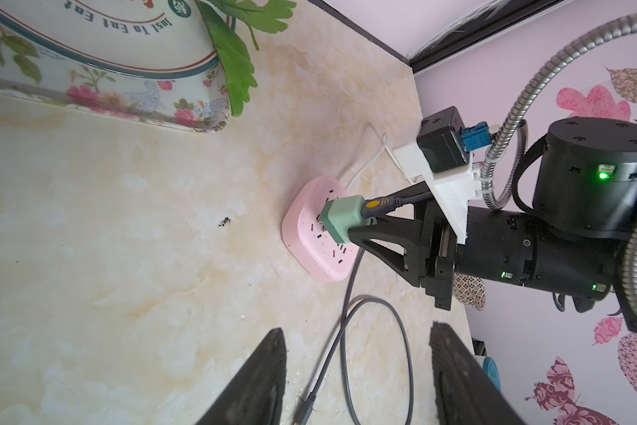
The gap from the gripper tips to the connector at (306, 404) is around 244 mm.
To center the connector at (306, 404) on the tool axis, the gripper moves 49 mm to the left and 220 mm down.
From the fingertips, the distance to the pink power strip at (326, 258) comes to 214 mm.
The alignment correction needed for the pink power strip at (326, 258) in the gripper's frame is 32 mm to the left and 117 mm down.
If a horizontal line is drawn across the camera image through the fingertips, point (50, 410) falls below it.
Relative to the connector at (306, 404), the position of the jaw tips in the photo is higher.
